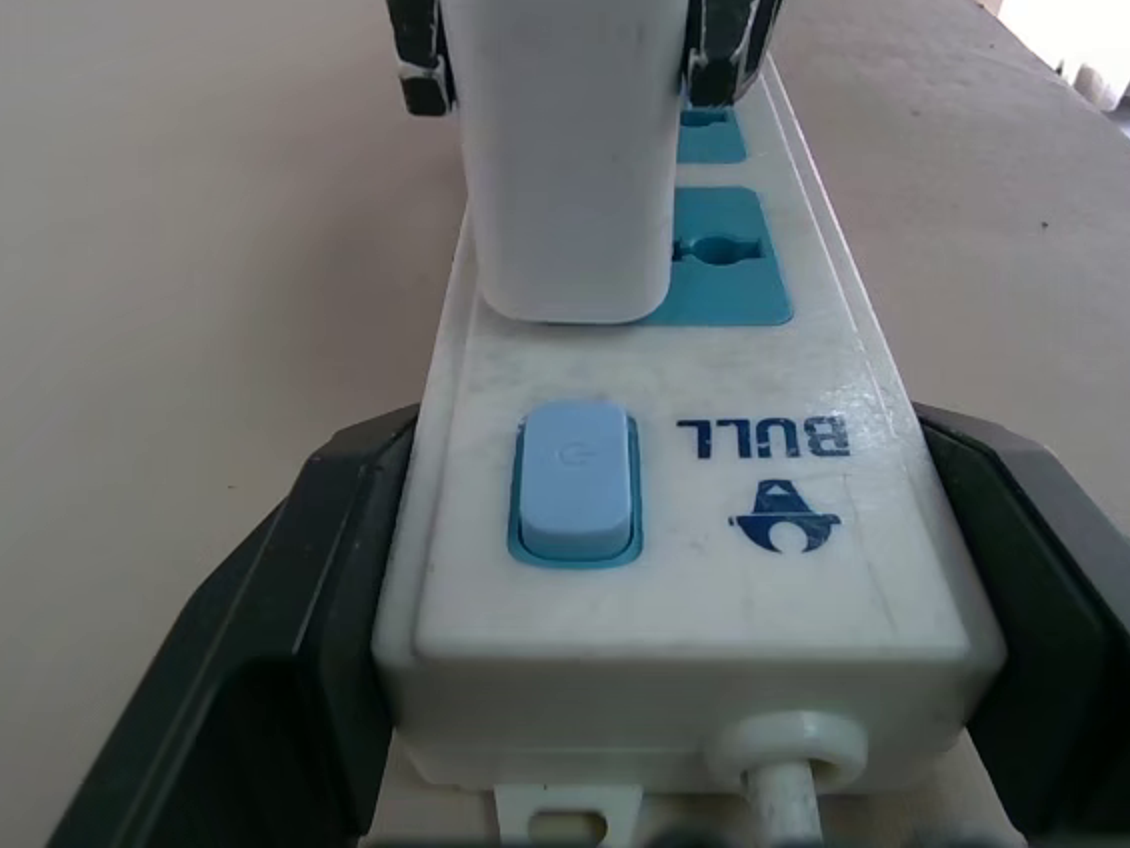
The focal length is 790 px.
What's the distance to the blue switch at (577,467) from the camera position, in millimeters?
82 millimeters.
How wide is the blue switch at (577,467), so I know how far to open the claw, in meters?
0.012 meters.
